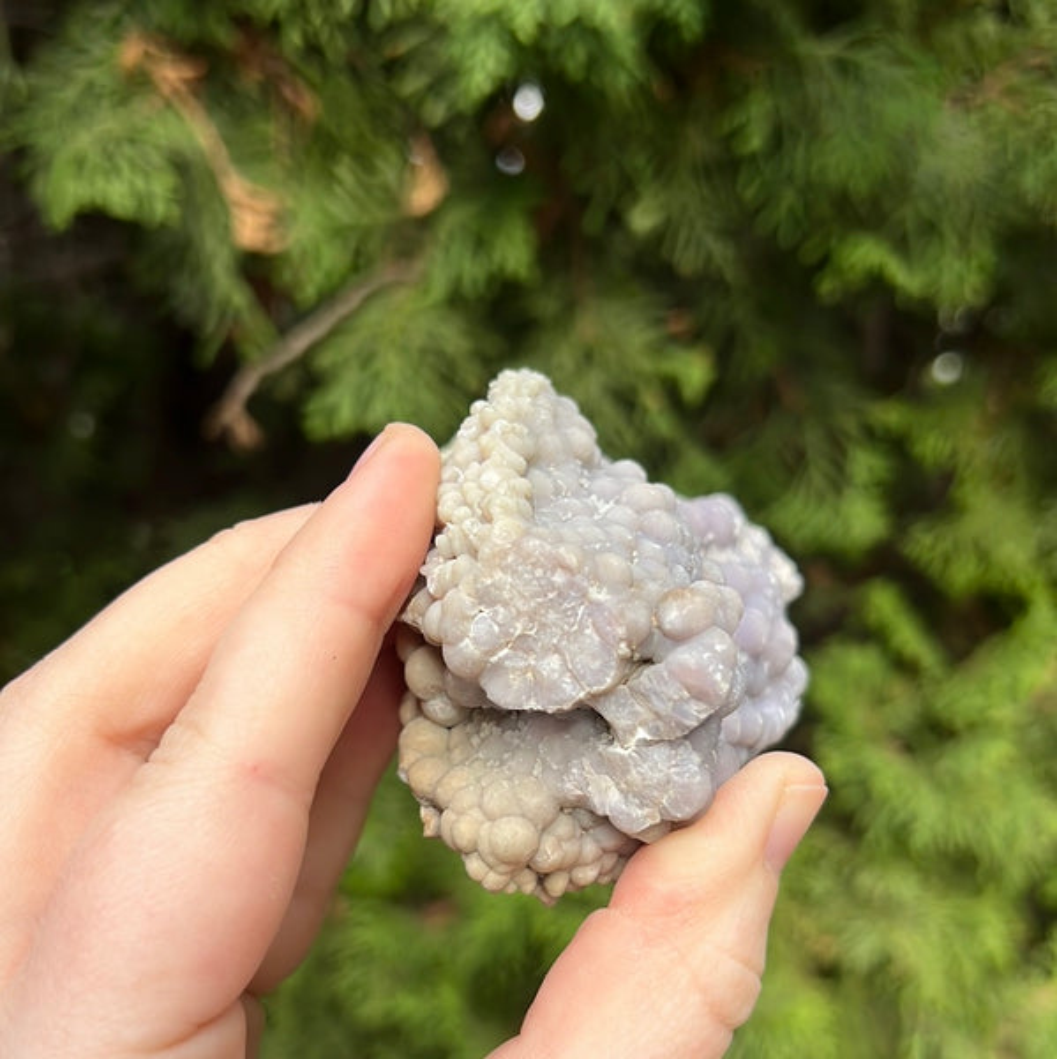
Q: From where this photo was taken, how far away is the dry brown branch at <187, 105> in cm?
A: 57.6 centimeters.
